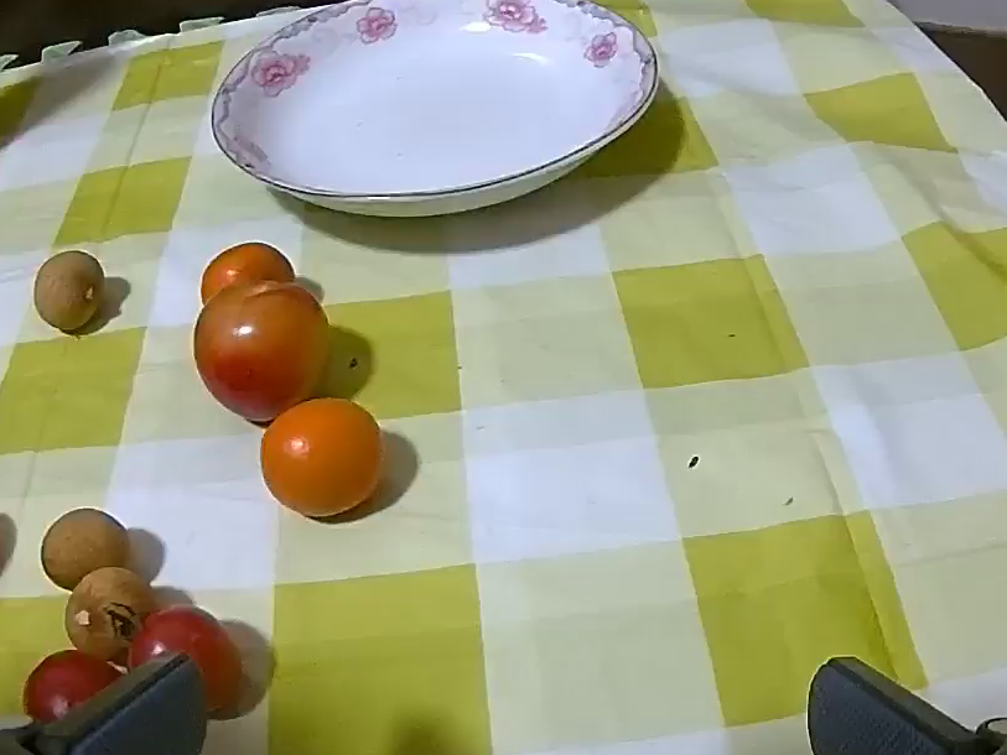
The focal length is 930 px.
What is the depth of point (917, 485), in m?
0.254
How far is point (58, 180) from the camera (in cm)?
38.3
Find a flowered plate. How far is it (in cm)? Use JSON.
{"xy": [453, 95], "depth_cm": 38.8}
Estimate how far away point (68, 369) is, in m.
0.304
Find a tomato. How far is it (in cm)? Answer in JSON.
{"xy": [261, 336], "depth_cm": 26.2}
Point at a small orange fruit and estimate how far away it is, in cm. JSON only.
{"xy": [248, 263], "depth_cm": 29.4}
